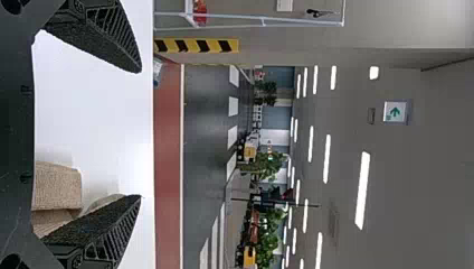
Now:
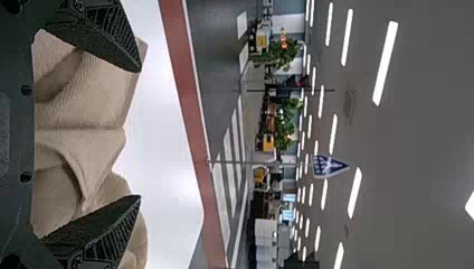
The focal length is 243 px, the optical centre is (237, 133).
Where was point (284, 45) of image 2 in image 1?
[270, 157]
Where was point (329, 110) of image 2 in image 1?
[313, 228]
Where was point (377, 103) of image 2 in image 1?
[360, 227]
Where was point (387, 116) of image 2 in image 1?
[371, 241]
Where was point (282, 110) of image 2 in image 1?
[266, 219]
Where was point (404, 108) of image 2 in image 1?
[386, 236]
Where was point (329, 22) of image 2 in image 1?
[310, 142]
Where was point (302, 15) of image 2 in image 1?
[287, 131]
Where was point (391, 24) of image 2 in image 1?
[364, 154]
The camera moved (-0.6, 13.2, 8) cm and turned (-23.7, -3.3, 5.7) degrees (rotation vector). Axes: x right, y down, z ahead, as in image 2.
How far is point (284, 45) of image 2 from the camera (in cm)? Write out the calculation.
Same point in image 1: (270, 157)
Lens distortion: small
Without the rotation = (270, 157) rotated by (23.7, 3.3, -5.7) degrees = (284, 49)
Shift in y = 49 − 45 = 4 px, too small to triangulate
Depth by eye ≈ 877.3 cm
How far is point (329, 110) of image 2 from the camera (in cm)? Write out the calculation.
Same point in image 1: (313, 228)
Lens distortion: small
Without the rotation = (313, 228) rotated by (23.7, 3.3, -5.7) degrees = (327, 116)
Shift in y = 116 − 110 = 6 px, too small to triangulate
Depth by eye ≈ 776.7 cm
